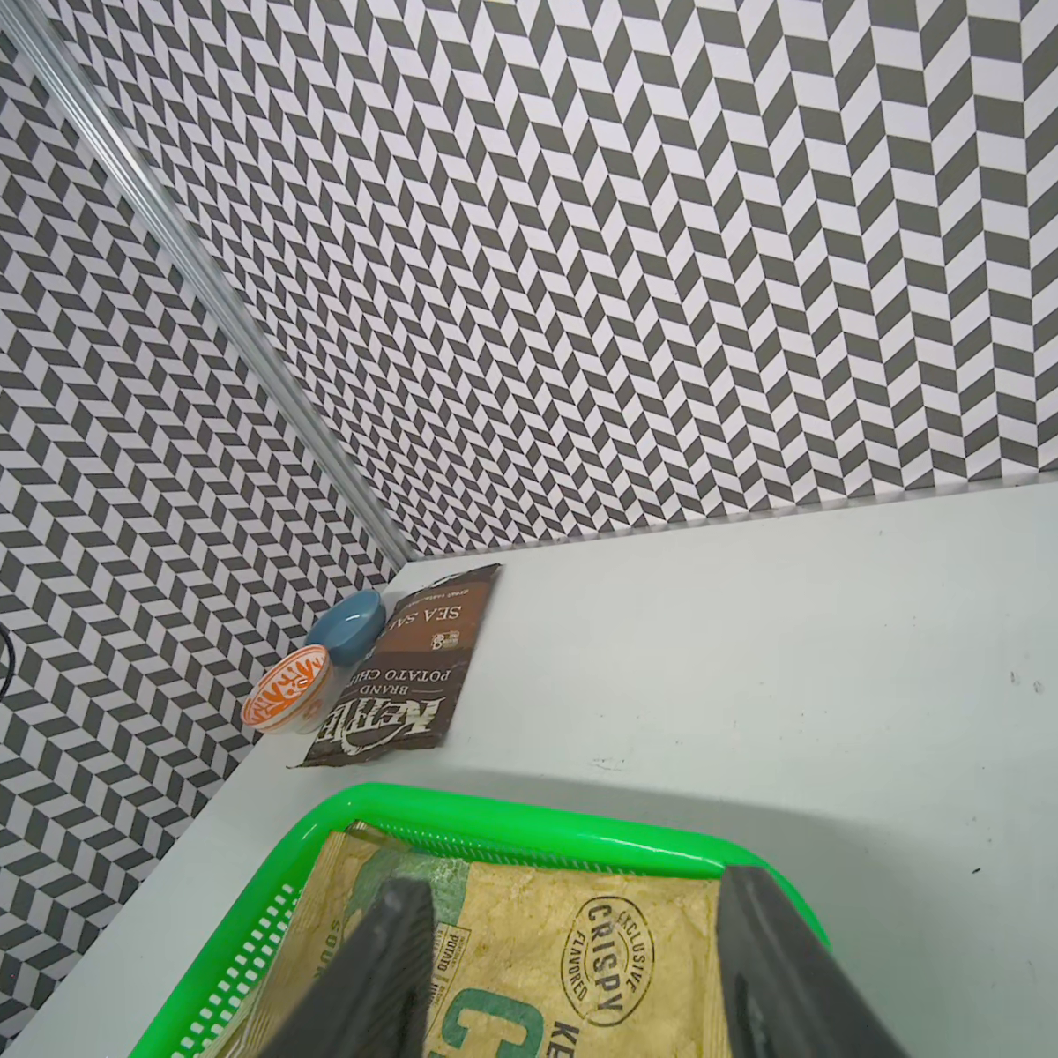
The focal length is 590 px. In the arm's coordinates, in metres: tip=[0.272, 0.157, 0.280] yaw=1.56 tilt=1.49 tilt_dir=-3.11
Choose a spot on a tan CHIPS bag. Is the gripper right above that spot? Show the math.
Tan CHIPS bag: at (528, 953)
Going straight down, the gripper lands: below the picture
Error right in the picture: about -0.088 m
Error up in the picture: about 0.086 m
Picture right, in the arm's axes = (cos(yaw), sin(yaw)) = (cos(1.56), sin(1.56)) = (0.011, 1.000)
Picture up, in the arm's axes = (-sin(yaw), cos(yaw)) = (-1.000, 0.011)
Move = error right * picture right + error up * picture up = -0.088 * (0.011, 1.000) + 0.086 * (-1.000, 0.011) = (-0.087, -0.087) m
Goal = tip + move = (0.272, 0.157) + (-0.087, -0.087) = (0.185, 0.070) m
Distance to move = sqrt((-0.087)^2 + (-0.087)^2) = 0.123 m
Lined up (within 0.02 m)? 0.123 >= 0.02, so no
